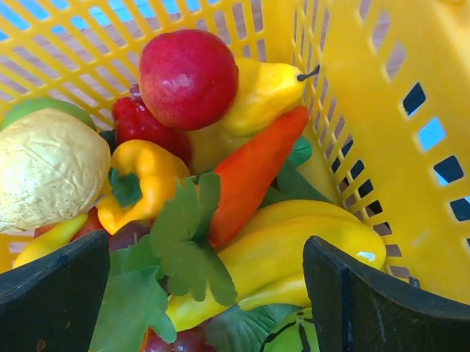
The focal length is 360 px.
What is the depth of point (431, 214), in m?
0.17
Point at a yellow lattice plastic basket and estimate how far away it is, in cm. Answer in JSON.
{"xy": [385, 91], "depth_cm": 16.6}
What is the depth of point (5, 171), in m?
0.20
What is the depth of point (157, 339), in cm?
24.6
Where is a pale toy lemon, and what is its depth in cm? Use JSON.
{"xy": [44, 170], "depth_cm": 20.3}
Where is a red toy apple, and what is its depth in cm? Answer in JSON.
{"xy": [188, 79], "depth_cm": 23.9}
